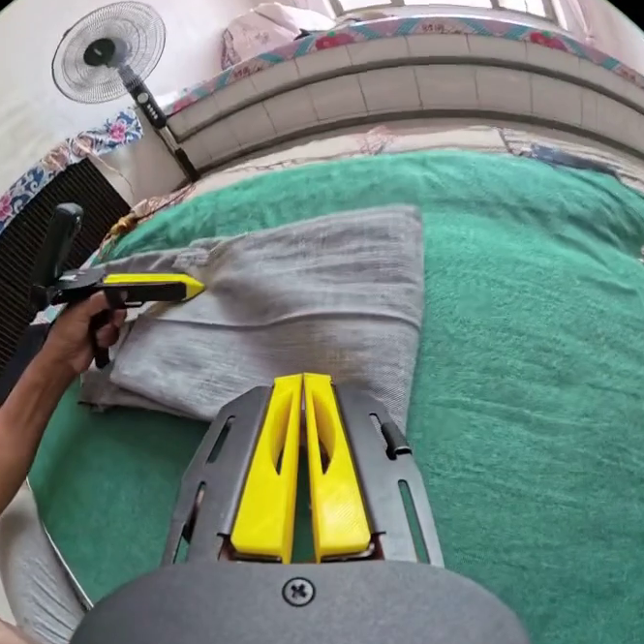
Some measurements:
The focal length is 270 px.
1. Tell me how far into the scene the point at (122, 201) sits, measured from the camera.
47.1 in
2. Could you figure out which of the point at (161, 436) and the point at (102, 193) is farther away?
the point at (102, 193)
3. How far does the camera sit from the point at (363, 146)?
23.4 in
